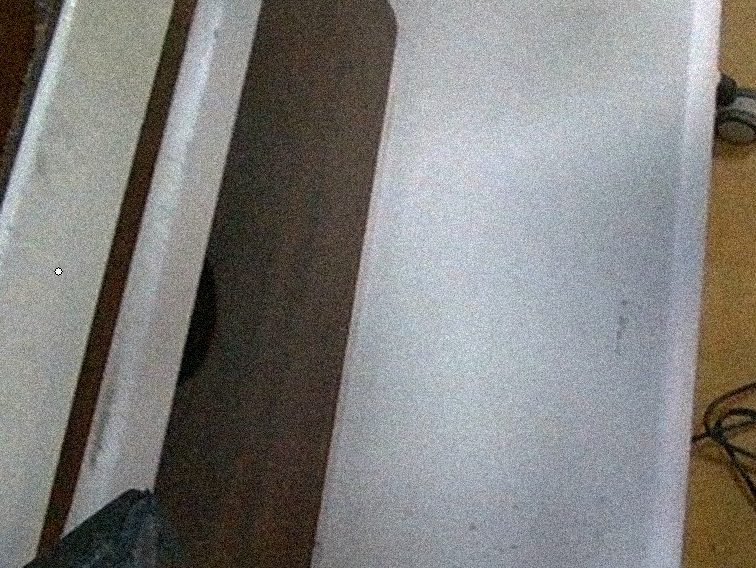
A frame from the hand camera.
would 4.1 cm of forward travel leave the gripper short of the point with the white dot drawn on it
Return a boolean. True
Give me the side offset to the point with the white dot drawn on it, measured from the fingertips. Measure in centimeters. About 8.3 cm left.
